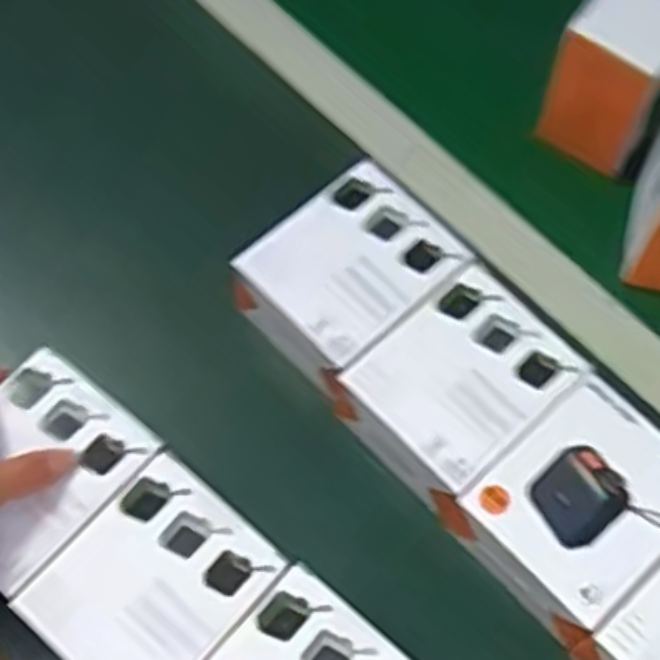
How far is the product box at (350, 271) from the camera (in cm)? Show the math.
Edges: (264, 335), (417, 203)
Actual size ≈ 12.6 cm
Apparent size = √((417 − 264)² + (335 − 203)²) = 202 px
Focal length ≈ 1020 px
Depth = focal length × actual size / apparent size = 1020 × 12.6 / 202 = 63.6 cm
